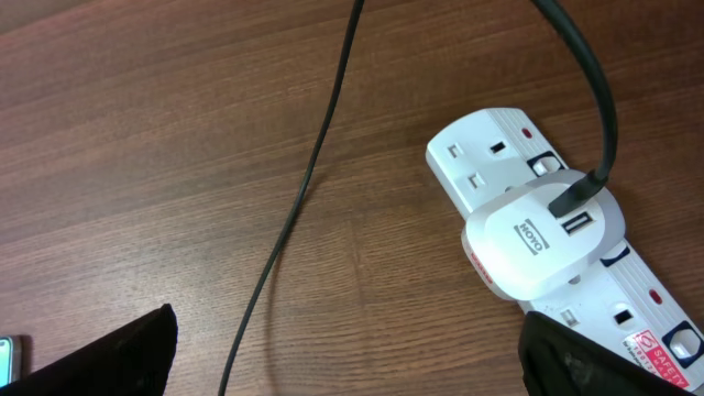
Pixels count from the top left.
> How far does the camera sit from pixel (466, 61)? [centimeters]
about 25.8 centimeters
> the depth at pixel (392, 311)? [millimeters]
about 222 millimeters
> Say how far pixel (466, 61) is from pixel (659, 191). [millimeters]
about 146 millimeters
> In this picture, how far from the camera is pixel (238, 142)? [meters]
about 0.276 meters
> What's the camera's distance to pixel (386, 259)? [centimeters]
about 23.1 centimeters
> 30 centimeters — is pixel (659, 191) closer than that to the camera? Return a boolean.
true
